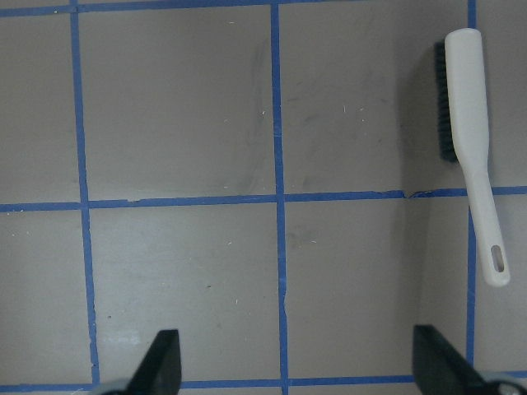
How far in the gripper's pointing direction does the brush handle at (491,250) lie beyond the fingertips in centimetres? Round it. 24 centimetres from the fingertips.
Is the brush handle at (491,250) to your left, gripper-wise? No.
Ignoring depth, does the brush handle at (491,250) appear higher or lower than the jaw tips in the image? In the image, the brush handle at (491,250) appears higher than the jaw tips.
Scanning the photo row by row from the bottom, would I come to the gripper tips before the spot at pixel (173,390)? No.
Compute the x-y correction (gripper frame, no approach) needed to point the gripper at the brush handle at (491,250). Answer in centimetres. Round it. Shift 22 centimetres right and 2 centimetres down.
